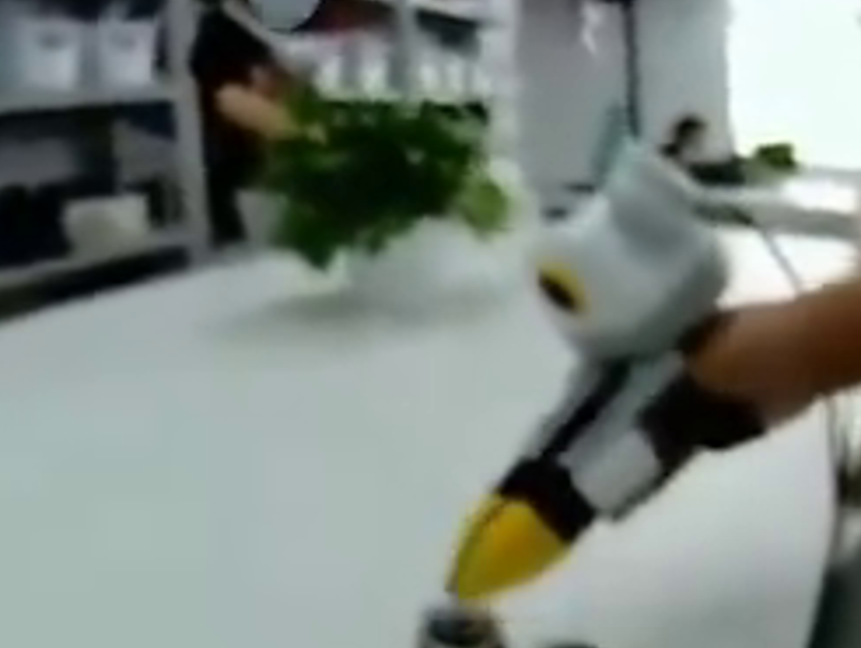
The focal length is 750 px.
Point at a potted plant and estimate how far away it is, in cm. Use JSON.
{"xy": [376, 169], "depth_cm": 90.3}
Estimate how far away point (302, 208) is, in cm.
95.7
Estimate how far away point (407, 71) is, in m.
3.512
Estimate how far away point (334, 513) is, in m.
0.487
